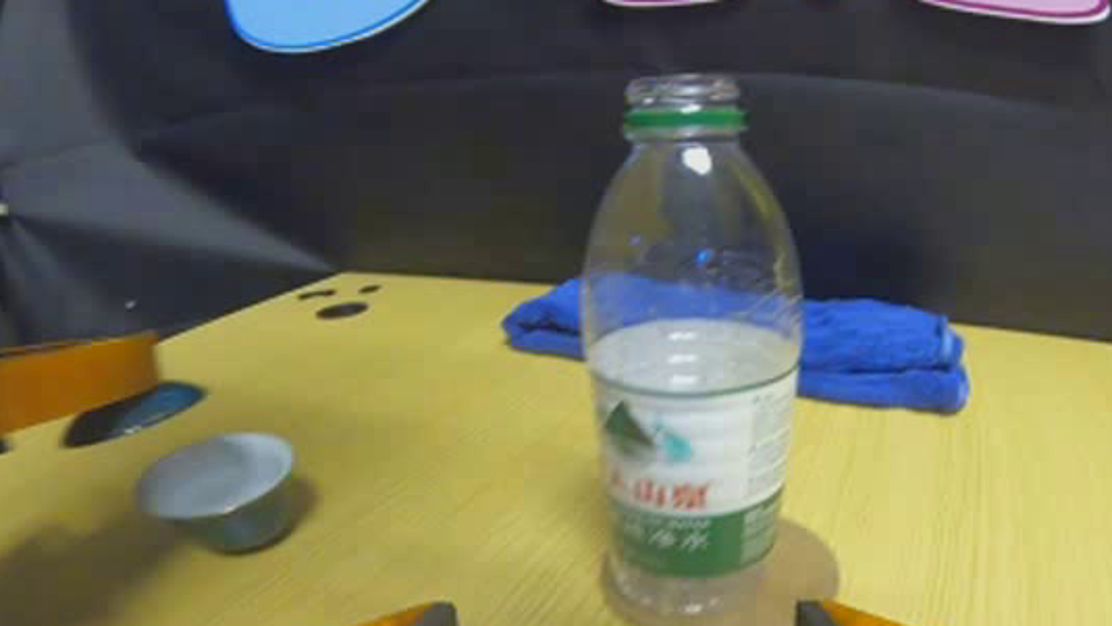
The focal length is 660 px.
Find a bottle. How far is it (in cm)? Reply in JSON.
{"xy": [693, 254], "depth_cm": 16.7}
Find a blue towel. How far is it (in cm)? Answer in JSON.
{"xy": [878, 348], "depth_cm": 40.1}
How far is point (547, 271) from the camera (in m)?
0.628
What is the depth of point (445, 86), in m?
0.505
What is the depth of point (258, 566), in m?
0.260
